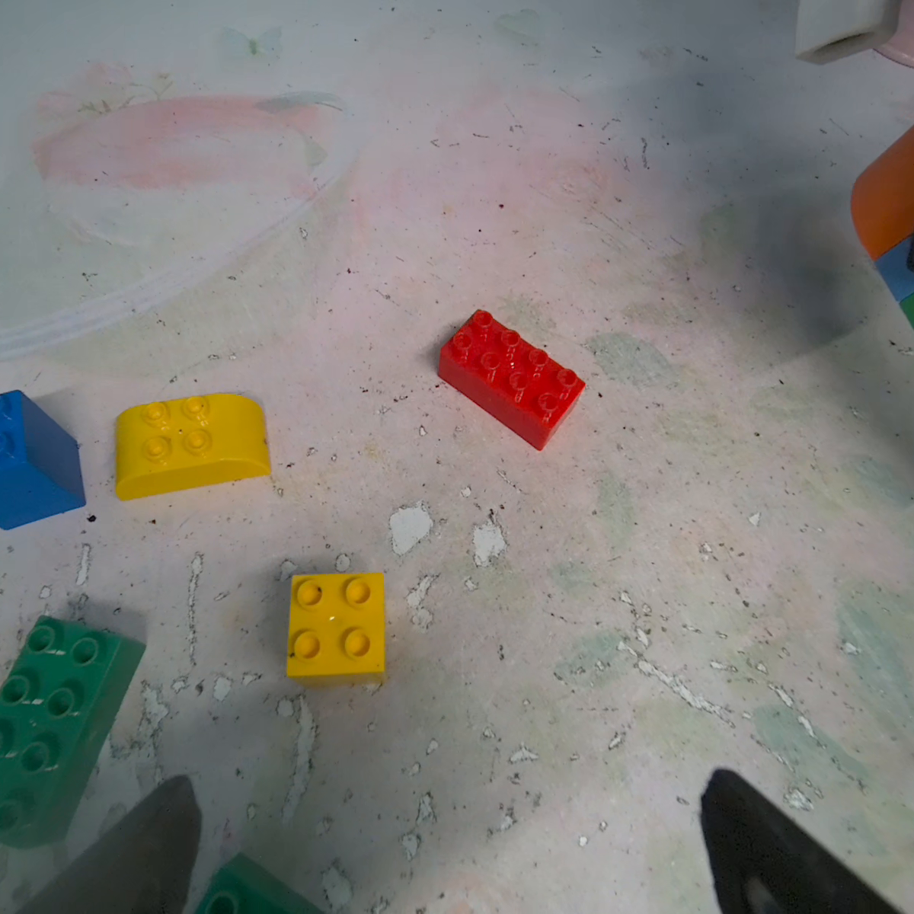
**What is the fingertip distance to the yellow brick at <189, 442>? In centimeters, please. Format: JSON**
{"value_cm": 17.4}

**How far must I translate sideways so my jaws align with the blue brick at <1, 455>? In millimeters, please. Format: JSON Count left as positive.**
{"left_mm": 161}

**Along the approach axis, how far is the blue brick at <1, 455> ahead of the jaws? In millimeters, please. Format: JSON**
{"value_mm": 108}

